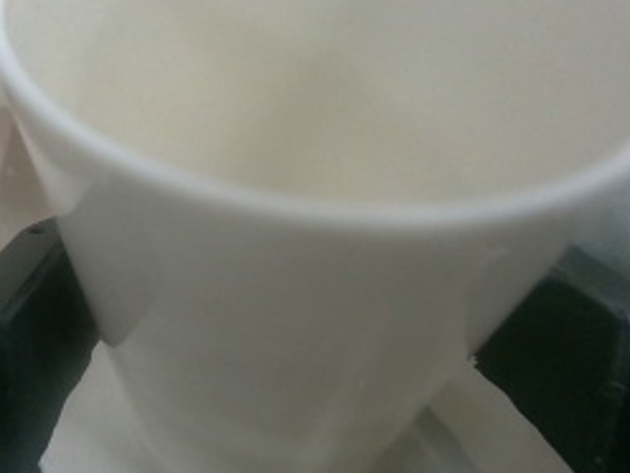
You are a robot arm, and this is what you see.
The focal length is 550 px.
At what distance from the camera does pixel x=618, y=314 appear? Measure in cm. No need to be exact. Tell me briefly.

About 7 cm.

Depth of pixel x=275, y=62 from the viewer? Measure in cm. No need to be exact. Tell me briefly.

Somewhere near 9 cm.

Need depth of pixel x=85, y=415 from the camera. Measure in cm. No need to be exact. Tell me briefly.

Around 11 cm.

How far from pixel x=74, y=441 is pixel x=506, y=370? Measure in cm. No need to be exact. Answer in a sentence.

It comes to 8 cm.

Depth of pixel x=552, y=420 from the viewer? Measure in cm. No need to be exact. Answer in a sentence.

That's 8 cm.

Depth estimate for pixel x=506, y=370, please. Measure in cm. No need to be exact. Tell me briefly.

9 cm, roughly.

Is it the case that pixel x=74, y=441 lies farther from the camera than pixel x=562, y=303?

Yes

